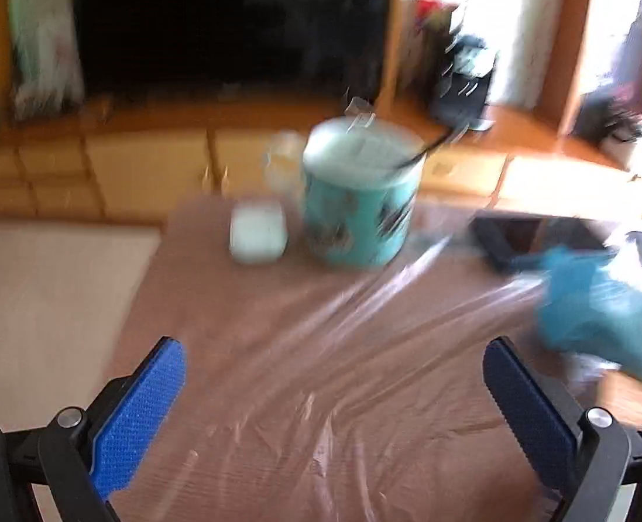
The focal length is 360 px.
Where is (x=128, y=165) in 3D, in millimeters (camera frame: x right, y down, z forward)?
(-758, -365, 1229)

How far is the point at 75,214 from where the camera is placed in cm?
140.7

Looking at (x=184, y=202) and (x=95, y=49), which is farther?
(x=95, y=49)

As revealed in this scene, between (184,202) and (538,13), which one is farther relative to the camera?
(538,13)

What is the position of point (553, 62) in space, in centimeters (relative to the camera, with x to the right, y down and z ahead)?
(108.6, -91.8, 123.2)

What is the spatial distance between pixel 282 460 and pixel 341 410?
44 mm

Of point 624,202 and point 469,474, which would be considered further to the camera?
point 624,202

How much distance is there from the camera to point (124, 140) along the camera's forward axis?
115.5cm

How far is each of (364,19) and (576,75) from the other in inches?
37.53

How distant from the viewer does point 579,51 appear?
1.03m

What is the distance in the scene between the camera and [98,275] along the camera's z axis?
48.88 inches

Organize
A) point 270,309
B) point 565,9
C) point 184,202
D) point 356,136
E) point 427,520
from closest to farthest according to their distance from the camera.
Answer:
point 427,520
point 270,309
point 356,136
point 184,202
point 565,9

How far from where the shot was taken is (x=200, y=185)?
50.89 inches

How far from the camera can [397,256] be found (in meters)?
0.28

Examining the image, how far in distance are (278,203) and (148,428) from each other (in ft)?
0.87

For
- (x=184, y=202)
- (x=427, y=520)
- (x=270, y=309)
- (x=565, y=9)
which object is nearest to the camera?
(x=427, y=520)

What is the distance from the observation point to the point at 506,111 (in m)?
1.42

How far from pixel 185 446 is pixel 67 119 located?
1.73m

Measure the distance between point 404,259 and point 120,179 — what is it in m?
1.37

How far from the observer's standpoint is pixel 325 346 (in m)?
0.22

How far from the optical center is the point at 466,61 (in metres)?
1.00

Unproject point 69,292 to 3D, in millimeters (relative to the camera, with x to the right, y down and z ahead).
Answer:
(-997, 136, 1167)

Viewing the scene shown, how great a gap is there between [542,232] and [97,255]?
61.14 inches
